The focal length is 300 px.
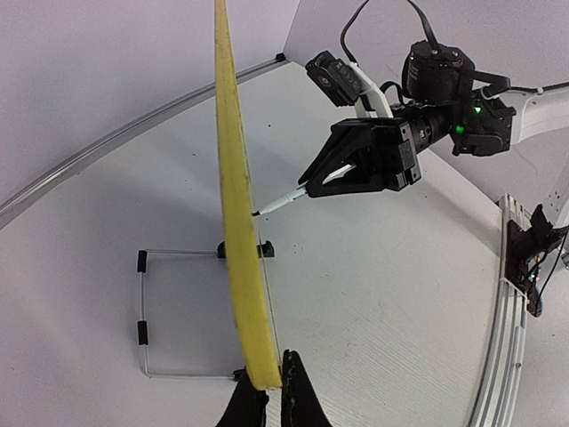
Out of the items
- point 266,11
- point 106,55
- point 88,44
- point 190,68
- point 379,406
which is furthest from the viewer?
point 266,11

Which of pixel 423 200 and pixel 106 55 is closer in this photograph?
pixel 106 55

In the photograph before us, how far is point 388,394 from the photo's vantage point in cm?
32.2

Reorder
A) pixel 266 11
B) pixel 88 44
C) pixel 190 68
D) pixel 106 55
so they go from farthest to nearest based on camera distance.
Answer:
pixel 266 11
pixel 190 68
pixel 106 55
pixel 88 44

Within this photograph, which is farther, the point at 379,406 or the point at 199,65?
the point at 199,65

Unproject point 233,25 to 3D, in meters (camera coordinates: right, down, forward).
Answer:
(-0.095, -0.397, 0.573)

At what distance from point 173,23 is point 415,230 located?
22.33 inches

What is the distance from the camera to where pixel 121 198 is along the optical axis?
39.1 cm

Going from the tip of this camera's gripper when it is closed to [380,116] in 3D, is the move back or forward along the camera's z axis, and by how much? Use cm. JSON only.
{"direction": "forward", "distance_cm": 19.1}

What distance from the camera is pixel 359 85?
0.265 metres

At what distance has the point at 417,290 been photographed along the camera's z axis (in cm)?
43.1

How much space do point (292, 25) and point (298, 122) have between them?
1.244ft

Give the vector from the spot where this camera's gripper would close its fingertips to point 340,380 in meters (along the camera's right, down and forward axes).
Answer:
(0.076, 0.157, 0.229)

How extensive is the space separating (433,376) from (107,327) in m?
0.435

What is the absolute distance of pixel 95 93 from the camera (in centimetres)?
40.1

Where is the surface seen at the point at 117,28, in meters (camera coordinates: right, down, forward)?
(-0.238, -0.269, 0.355)

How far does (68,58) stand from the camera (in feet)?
1.045

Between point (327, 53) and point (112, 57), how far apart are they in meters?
0.342

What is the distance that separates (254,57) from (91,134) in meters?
0.473

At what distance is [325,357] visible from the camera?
338mm

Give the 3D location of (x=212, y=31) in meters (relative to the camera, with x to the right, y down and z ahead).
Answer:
(-0.129, -0.355, 0.531)

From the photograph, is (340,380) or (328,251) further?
(328,251)

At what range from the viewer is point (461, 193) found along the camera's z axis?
2.054ft

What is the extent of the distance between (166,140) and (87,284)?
270mm

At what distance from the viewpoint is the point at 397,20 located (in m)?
0.591

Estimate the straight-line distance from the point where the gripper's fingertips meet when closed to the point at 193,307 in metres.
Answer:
0.269

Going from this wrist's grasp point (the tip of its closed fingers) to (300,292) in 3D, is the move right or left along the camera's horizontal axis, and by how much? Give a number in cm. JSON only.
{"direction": "right", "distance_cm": 3.1}
